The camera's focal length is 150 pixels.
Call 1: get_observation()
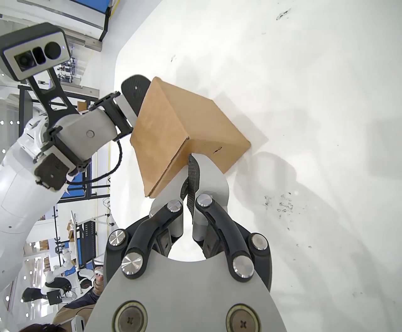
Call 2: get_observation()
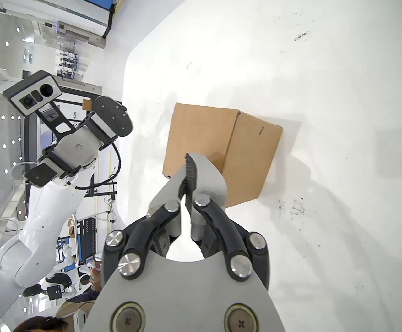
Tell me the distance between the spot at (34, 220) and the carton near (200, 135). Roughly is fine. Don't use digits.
seventeen inches
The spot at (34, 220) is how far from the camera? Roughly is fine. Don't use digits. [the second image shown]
thirteen inches
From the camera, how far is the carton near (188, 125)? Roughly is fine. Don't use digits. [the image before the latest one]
four inches
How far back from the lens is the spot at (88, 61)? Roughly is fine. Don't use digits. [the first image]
one hundred forty-one inches
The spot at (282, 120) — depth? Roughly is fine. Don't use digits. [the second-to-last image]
five inches
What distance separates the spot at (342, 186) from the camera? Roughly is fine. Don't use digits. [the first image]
four inches
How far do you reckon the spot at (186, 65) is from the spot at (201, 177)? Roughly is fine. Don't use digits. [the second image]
ten inches
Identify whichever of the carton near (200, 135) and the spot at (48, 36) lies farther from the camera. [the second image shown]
the spot at (48, 36)
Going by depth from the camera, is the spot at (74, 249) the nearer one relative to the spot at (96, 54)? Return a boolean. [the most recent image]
true
